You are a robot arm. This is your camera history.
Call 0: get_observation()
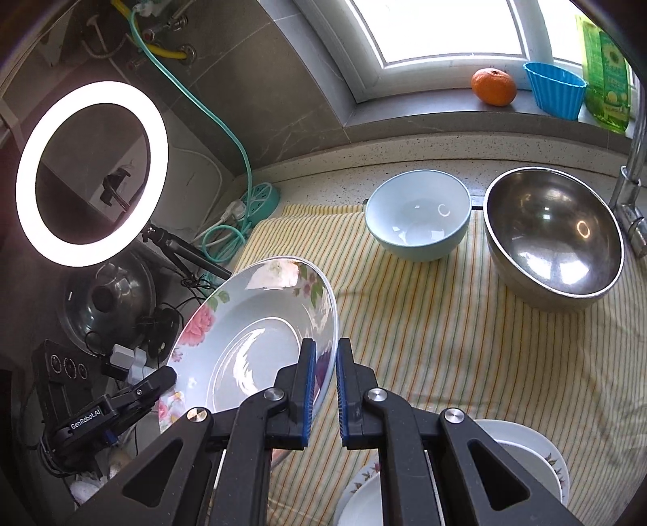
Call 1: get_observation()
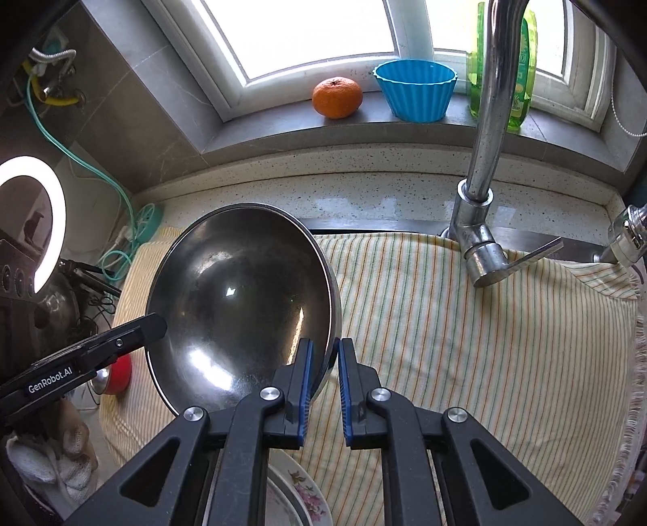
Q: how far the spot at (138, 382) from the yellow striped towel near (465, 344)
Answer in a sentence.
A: Going straight from the spot at (138, 382) to the yellow striped towel near (465, 344) covers 18.0 in.
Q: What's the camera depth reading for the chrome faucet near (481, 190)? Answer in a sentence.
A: From the lens, the chrome faucet near (481, 190) is about 6.8 in away.
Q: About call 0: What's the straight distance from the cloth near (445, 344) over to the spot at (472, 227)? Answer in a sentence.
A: The Euclidean distance from the cloth near (445, 344) to the spot at (472, 227) measures 5.5 in.
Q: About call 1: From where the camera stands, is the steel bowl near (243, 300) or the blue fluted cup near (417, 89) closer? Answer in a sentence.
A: Of the two, the steel bowl near (243, 300) and the blue fluted cup near (417, 89), the one nearest the camera is the steel bowl.
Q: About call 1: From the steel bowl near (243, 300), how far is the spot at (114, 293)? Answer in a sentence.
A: The steel bowl near (243, 300) and the spot at (114, 293) are 17.6 in apart.
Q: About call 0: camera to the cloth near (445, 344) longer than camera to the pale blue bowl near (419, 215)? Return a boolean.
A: false
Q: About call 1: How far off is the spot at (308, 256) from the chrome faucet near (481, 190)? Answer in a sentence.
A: The estimated distance from the spot at (308, 256) to the chrome faucet near (481, 190) is 6.2 in.
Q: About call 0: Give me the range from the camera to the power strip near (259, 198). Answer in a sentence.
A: Judging by eye, the power strip near (259, 198) is 19.8 in from the camera.
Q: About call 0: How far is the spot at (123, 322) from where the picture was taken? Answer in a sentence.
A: The camera is separated from the spot at (123, 322) by 19.2 in.
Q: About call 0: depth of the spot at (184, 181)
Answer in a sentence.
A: The distance between the lens and the spot at (184, 181) is 19.3 in.
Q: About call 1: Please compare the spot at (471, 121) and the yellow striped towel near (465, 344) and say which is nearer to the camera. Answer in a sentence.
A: Between the spot at (471, 121) and the yellow striped towel near (465, 344), the lens is nearest to the yellow striped towel near (465, 344).
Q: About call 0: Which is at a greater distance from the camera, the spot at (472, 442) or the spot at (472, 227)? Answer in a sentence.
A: Between the spot at (472, 442) and the spot at (472, 227), the object deeper in the scene is the spot at (472, 227).
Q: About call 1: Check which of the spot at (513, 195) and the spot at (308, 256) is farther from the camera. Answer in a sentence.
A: Between the spot at (308, 256) and the spot at (513, 195), the one that lies farther from the camera is the spot at (513, 195).
